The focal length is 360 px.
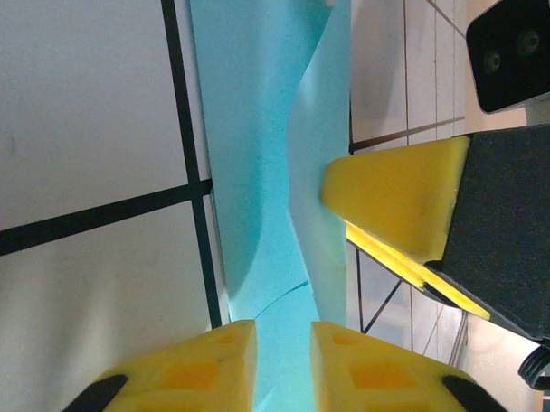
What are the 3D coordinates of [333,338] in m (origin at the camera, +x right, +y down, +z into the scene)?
(0.013, 0.030, 0.079)

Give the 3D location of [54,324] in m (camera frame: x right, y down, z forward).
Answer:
(-0.039, 0.021, 0.064)

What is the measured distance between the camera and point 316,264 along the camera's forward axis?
0.124 meters

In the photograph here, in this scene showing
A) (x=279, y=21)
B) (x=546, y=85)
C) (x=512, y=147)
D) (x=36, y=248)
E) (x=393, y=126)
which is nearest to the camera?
(x=36, y=248)

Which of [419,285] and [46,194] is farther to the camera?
[419,285]

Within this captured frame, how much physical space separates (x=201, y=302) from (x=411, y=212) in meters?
0.059

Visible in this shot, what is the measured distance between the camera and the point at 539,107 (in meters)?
0.144

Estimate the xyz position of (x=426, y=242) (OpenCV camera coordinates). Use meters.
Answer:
(0.038, 0.009, 0.090)

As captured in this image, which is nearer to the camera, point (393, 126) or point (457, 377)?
point (457, 377)

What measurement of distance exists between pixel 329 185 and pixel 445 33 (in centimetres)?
33.1

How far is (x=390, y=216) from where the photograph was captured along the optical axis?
0.096 meters

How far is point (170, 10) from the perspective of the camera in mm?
81

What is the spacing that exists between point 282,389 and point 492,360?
25.39 inches

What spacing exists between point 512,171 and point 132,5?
0.096 meters

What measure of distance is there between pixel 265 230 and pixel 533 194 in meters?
0.071

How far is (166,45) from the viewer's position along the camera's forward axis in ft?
0.266

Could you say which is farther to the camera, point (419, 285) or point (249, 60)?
point (419, 285)

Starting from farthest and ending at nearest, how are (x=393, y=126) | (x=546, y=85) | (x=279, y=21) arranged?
(x=393, y=126), (x=546, y=85), (x=279, y=21)

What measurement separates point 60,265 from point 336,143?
0.296ft

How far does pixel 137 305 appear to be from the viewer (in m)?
0.078

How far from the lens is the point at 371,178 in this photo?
0.330ft

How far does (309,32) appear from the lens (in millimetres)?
120

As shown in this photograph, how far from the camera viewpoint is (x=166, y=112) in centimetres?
8.2
